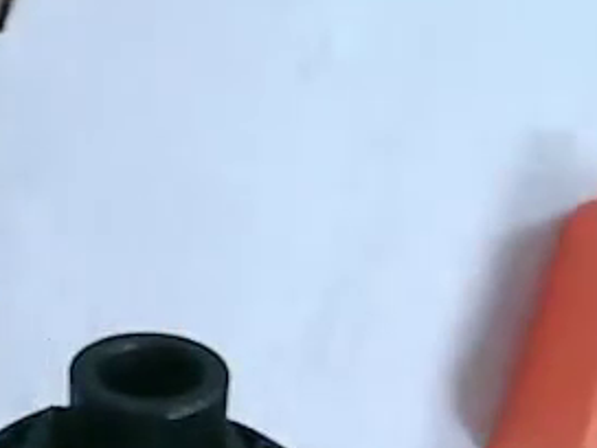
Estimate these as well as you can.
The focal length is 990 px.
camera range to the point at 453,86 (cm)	36.6
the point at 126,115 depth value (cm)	32.1
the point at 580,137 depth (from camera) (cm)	37.9
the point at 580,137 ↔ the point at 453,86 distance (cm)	5.2
